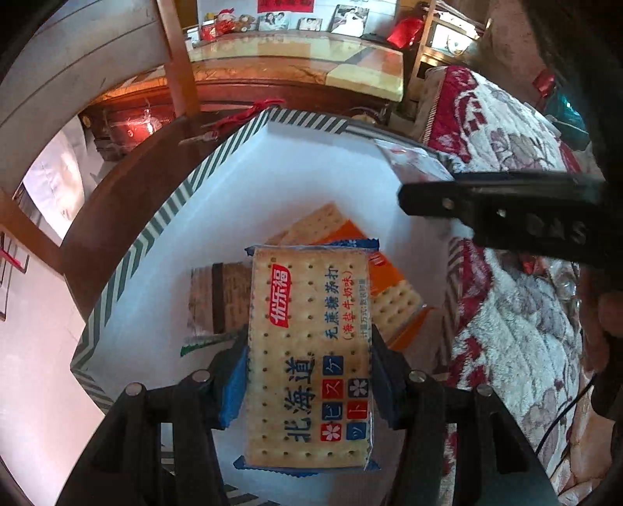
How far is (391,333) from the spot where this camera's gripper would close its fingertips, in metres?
0.052

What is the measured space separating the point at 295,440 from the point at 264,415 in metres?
0.017

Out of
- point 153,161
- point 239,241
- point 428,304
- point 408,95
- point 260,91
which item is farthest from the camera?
point 408,95

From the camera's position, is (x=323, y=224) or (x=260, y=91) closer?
(x=323, y=224)

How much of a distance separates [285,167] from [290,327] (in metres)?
0.181

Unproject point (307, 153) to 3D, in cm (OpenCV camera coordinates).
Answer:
(-0.1, -12.6, 24.0)

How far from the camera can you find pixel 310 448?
0.265ft

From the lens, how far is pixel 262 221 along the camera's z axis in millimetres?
195

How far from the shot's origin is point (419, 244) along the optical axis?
188 mm

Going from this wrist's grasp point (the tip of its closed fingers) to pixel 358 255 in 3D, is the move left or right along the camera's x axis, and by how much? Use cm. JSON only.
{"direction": "right", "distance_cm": 2.4}

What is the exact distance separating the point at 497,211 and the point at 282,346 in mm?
100

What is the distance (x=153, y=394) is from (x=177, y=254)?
134 mm

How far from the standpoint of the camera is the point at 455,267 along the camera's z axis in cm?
14.5

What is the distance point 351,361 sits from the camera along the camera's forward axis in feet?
0.315

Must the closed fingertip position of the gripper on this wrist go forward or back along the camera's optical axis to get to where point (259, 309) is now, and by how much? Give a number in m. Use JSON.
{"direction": "back", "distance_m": 0.027}

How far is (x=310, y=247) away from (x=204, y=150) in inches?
9.26

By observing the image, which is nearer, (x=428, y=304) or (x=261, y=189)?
(x=428, y=304)

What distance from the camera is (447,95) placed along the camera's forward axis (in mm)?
331

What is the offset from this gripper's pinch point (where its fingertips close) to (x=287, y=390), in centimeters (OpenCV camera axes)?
(-0.9, 1.6, -3.9)

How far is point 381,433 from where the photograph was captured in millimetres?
121

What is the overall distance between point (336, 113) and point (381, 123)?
110 mm

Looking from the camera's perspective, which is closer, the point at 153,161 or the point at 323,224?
the point at 323,224

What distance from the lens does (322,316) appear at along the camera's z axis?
10.3 centimetres

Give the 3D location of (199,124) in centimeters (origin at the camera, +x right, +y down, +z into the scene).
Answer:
(-16.5, -21.8, 28.7)

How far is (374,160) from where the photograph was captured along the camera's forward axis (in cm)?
24.2

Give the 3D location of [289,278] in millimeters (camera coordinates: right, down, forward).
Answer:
(-9, 4, 110)

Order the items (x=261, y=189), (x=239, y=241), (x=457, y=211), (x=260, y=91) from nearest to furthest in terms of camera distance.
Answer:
(x=457, y=211), (x=239, y=241), (x=261, y=189), (x=260, y=91)
